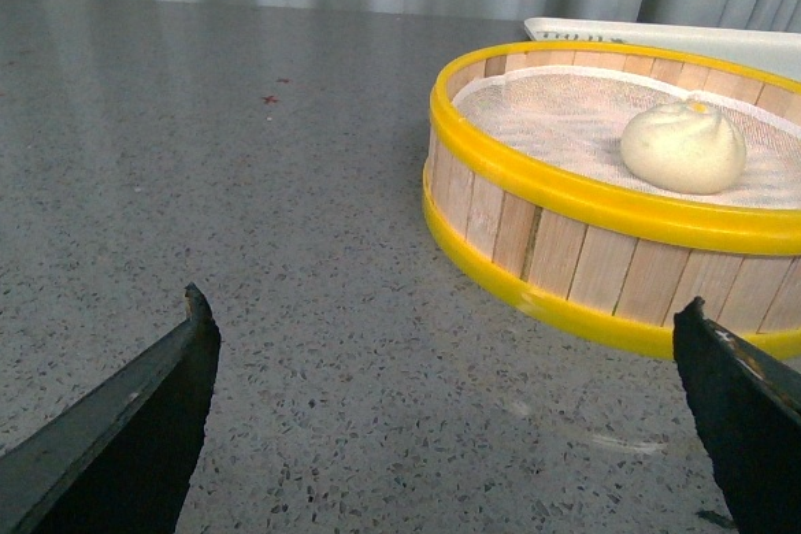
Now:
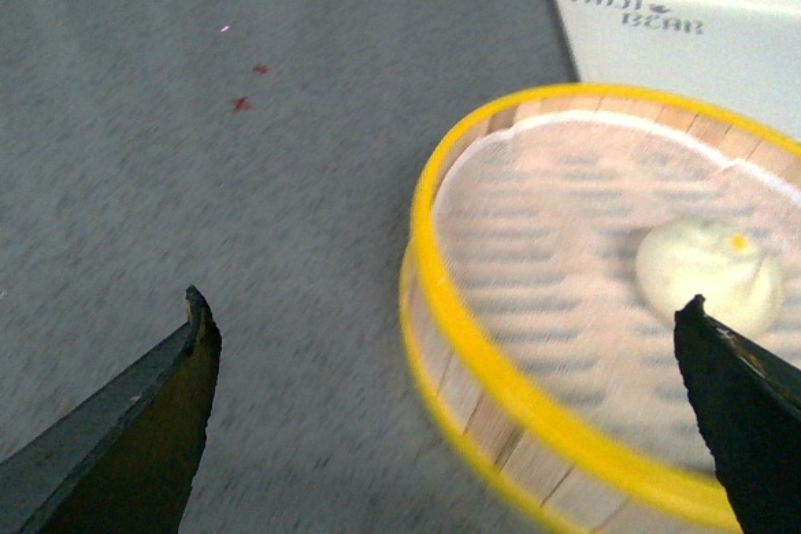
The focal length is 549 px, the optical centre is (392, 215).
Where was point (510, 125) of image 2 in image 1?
[502, 73]
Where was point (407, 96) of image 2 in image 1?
[411, 92]
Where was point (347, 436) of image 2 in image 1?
[388, 280]
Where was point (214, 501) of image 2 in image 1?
[277, 320]
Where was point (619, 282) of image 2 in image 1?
[610, 165]
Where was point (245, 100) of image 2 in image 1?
[273, 98]
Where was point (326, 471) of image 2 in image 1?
[373, 301]
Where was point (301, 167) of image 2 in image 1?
[326, 133]
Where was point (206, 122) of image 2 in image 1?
[240, 110]
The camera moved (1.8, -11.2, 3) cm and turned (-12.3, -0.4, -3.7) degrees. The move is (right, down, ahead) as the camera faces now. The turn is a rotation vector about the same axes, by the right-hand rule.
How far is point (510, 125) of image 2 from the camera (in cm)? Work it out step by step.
Same point in image 1: (502, 73)
Lens distortion: small
Without the rotation = (502, 73) rotated by (12.3, 0.4, 3.7) degrees = (529, -54)
Shift in y = -54 - 125 = -179 px
Pixels from centre = -54 - 215 = -269 px
Depth = (focal length * move down - pixels from centre * move ahead) / shift = (549 * (-11.2) - (-269) * 3) / (-179) = (-6148.8 - (-807)) / (-179) = -5341.8 / (-179) = 29.8 cm
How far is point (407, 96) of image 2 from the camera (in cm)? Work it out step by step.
Same point in image 1: (411, 92)
Lens distortion: small
Without the rotation = (411, 92) rotated by (12.3, 0.4, 3.7) degrees = (429, -38)
Shift in y = -38 - 96 = -134 px
Pixels from centre = -38 - 215 = -253 px
Depth = (focal length * move down - pixels from centre * move ahead) / shift = (549 * (-11.2) - (-253) * 3) / (-134) = (-6148.8 - (-759)) / (-134) = -5389.8 / (-134) = 40.2 cm
